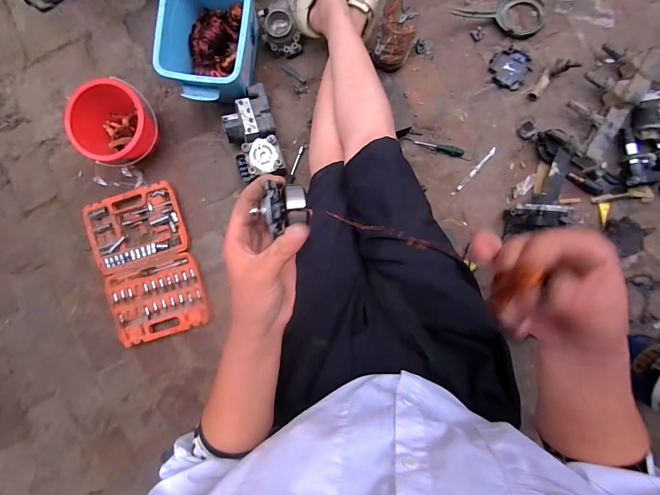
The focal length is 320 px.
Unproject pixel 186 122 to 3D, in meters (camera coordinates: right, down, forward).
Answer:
(-0.375, -0.327, 0.832)

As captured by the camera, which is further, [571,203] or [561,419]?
[571,203]

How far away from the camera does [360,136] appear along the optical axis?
22.74 inches

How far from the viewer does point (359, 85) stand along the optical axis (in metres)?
0.599

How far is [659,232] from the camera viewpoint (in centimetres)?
75.7

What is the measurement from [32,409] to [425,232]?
1147 mm

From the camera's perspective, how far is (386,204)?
1.721ft

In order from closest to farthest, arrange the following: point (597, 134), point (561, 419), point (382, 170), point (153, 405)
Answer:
point (561, 419), point (382, 170), point (597, 134), point (153, 405)

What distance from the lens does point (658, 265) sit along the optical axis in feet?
2.535

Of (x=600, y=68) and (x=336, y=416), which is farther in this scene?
(x=600, y=68)

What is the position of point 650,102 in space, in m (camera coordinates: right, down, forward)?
(0.725, -0.329, 0.720)

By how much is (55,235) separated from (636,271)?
1.486 metres

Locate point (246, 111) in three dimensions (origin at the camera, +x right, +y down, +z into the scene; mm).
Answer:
(-195, -317, 742)

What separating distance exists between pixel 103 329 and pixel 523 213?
43.64 inches

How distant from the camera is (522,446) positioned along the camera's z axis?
0.876ft

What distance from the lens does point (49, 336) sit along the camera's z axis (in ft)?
2.841

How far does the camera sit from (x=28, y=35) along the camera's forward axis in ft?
2.714

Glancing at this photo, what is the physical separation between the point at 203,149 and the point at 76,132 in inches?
10.63

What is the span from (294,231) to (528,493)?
246mm

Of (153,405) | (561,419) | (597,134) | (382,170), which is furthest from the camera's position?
(153,405)

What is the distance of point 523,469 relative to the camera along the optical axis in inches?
9.27

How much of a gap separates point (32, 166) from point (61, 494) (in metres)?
0.885

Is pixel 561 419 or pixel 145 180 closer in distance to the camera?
pixel 561 419
